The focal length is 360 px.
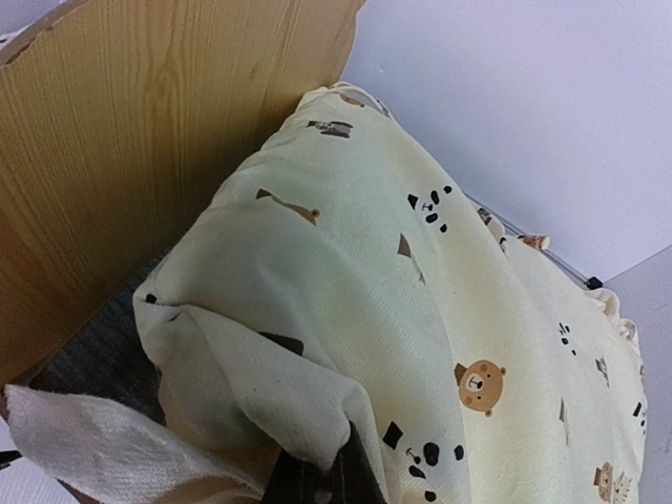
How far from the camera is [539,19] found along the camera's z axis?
288mm

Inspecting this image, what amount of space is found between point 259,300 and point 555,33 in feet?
1.351

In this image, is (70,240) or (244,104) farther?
(244,104)

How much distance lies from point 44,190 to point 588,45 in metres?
0.480

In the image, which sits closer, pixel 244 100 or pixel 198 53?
pixel 198 53

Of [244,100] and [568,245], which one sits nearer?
[244,100]

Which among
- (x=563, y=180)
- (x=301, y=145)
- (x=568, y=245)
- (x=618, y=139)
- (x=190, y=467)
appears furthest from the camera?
(x=568, y=245)

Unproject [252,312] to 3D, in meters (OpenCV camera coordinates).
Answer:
(-0.025, 0.020, 0.115)

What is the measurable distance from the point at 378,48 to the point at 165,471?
45.1cm

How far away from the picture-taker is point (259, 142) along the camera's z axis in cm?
26.6

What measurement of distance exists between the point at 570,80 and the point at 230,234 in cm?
42.1

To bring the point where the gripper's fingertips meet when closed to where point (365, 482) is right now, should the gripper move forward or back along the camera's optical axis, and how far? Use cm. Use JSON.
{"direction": "back", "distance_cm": 3.0}

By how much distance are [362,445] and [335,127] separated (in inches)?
7.18

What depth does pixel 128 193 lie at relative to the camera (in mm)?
165

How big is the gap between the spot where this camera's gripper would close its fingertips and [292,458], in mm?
22

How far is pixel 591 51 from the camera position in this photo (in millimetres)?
286

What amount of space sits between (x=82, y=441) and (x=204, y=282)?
6.9 centimetres

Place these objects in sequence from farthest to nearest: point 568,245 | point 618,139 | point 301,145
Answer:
point 568,245, point 618,139, point 301,145

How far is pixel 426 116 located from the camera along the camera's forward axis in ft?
1.453

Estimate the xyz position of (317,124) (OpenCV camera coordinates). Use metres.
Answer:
(-0.007, -0.080, 0.215)

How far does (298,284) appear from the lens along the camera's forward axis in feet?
0.427

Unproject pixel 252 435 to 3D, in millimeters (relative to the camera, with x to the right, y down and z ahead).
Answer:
(-21, 50, 89)

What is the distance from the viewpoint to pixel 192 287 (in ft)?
0.386

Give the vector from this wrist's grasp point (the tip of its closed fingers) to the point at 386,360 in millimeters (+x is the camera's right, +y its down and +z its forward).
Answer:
(23, -11, 38)

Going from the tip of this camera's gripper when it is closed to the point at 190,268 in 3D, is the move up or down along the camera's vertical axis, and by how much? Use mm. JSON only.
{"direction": "up", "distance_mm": 47}

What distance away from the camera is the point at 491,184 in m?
0.487

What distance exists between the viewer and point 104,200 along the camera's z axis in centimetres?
15.0
